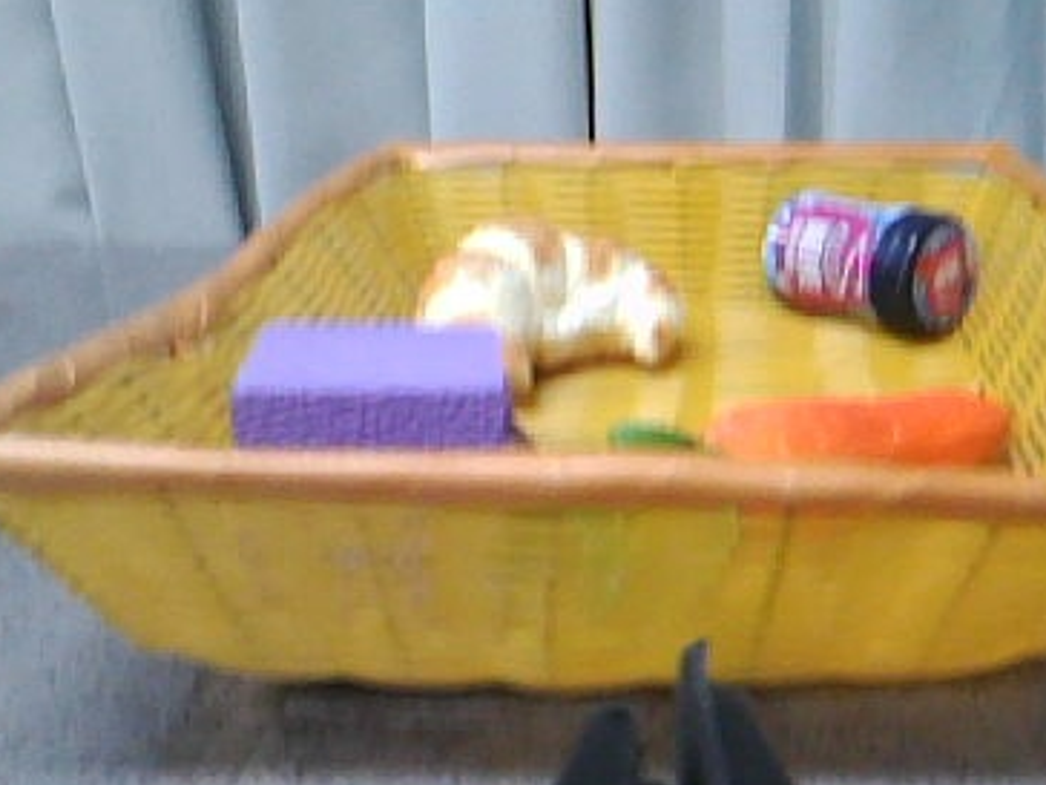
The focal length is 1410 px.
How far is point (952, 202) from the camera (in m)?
0.611
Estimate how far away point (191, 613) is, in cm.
30.0
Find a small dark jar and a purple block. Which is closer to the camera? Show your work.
Small dark jar: at (869, 260), depth ≈ 55.0 cm
Purple block: at (372, 380), depth ≈ 32.2 cm
Depths: 32.2 < 55.0
Answer: purple block
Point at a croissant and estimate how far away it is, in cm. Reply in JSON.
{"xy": [553, 294], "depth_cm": 52.6}
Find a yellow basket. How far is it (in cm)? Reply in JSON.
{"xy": [596, 556], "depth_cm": 28.1}
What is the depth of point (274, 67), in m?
0.760
